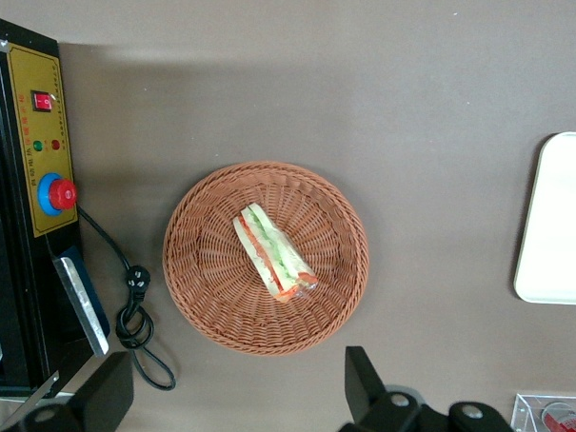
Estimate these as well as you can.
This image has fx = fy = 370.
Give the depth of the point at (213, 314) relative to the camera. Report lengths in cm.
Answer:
~56.3 cm
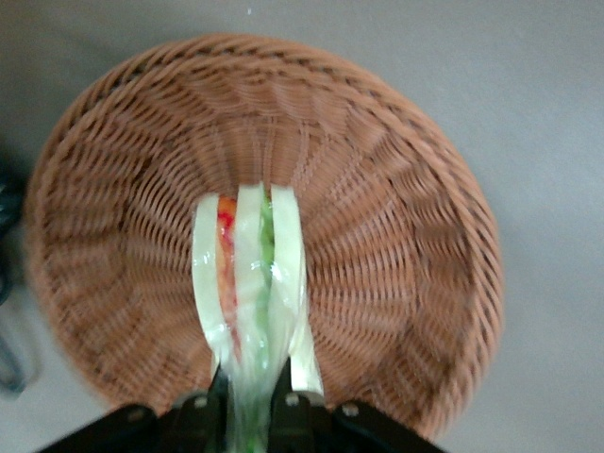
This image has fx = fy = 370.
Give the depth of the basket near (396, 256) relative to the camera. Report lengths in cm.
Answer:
~23.9 cm
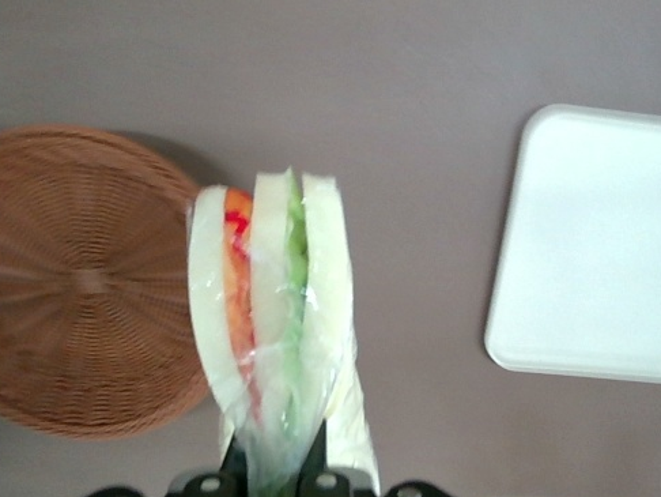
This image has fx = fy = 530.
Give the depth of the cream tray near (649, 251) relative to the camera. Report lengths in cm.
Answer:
~51.3 cm
